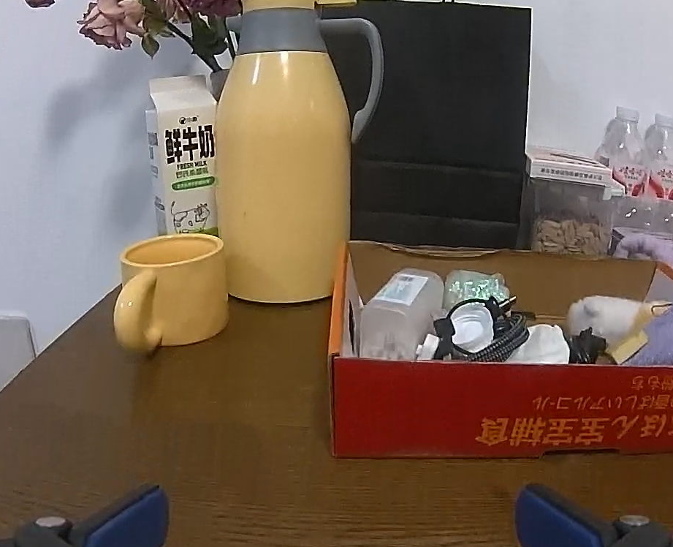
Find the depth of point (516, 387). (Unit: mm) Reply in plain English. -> Seen from the camera, point (516, 387) lies at a depth of 293mm.
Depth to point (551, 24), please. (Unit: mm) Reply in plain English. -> From the lens, point (551, 24) is about 655mm away.
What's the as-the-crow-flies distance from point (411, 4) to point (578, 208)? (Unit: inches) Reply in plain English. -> The Euclidean distance from point (411, 4) to point (578, 208) measures 12.3in.
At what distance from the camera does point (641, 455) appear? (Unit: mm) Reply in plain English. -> In camera coordinates, point (641, 455) has a depth of 310mm.
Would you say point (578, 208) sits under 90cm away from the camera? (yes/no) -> yes
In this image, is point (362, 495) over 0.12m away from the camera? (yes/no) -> yes
